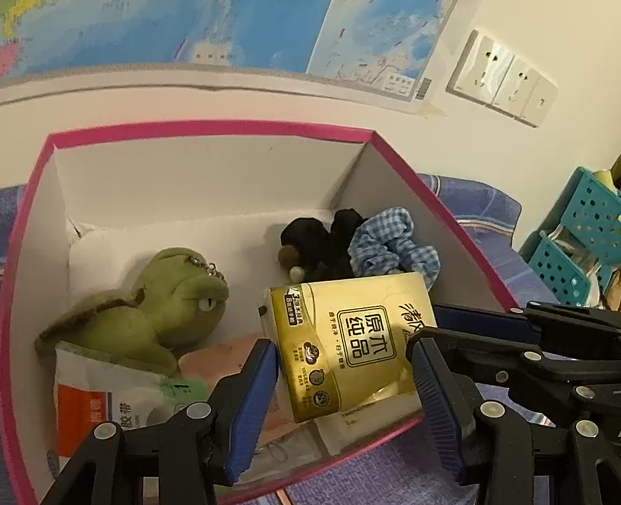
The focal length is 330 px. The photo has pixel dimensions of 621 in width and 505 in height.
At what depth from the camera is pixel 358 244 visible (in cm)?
27.0

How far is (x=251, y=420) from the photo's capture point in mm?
81

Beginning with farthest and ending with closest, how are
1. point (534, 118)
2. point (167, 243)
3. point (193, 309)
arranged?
1. point (534, 118)
2. point (167, 243)
3. point (193, 309)

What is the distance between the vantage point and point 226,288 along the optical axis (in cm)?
21.1

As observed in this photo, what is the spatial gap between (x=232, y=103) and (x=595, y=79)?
0.652 m

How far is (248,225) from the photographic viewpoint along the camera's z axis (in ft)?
1.051

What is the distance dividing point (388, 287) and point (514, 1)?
39.2 centimetres

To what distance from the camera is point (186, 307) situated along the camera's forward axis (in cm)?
18.5

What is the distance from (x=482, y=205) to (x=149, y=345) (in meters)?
0.515

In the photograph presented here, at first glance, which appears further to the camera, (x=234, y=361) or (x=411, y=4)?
(x=411, y=4)

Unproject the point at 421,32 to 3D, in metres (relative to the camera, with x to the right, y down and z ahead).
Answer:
(0.105, -0.224, 0.270)

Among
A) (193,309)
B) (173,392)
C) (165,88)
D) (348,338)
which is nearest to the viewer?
(348,338)

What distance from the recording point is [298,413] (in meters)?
0.108

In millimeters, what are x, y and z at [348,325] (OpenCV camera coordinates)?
(14, 28, 126)

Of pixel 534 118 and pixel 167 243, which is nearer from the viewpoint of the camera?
pixel 167 243

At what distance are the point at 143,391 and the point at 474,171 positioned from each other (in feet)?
1.667

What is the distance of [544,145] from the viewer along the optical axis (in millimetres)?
488

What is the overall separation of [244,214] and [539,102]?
47.0cm

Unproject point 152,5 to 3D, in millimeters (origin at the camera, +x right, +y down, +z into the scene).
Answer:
(-123, -181, 176)

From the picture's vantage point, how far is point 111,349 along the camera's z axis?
0.498 feet

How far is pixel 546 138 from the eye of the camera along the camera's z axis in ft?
1.549

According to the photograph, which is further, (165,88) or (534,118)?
(534,118)

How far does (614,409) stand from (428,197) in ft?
0.730
